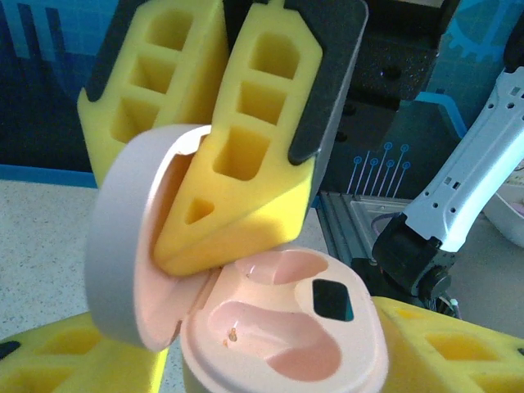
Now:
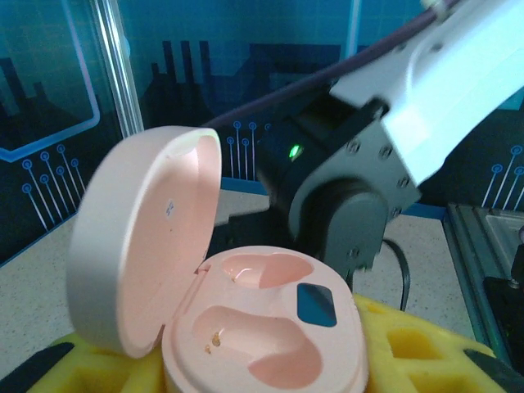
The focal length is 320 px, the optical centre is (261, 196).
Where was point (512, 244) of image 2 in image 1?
[370, 226]
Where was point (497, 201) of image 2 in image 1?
[358, 188]
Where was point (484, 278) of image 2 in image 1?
[351, 260]
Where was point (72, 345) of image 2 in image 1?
on the gripper
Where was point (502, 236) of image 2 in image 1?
[363, 219]
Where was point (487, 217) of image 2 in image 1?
[351, 202]
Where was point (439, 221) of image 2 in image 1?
[314, 209]
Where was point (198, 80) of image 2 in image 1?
[48, 57]
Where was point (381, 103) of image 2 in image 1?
moved
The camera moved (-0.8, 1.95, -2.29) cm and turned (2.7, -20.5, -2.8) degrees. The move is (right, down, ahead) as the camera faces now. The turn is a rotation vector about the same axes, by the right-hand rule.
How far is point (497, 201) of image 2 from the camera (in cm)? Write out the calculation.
Same point in image 1: (358, 188)
Lens distortion: small
Corrected for the turn = (358, 188) rotated by (-2.7, 20.5, 2.8) degrees = (505, 212)
Disparity in y = 212 - 201 = 11 px
Pixels from centre = 212 - 196 = 16 px
Depth = (focal length × move down - pixels from centre × move ahead) / disparity = (320 × 1.95 - 16 × (-2.29)) / 11 = (624 - (-36.64)) / 11 = 660.64 / 11 = 60.1 cm
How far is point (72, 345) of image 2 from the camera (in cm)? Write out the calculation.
Same point in image 1: it moves with the camera, so can't triangulate
Estimated depth ≈ 6.0 cm
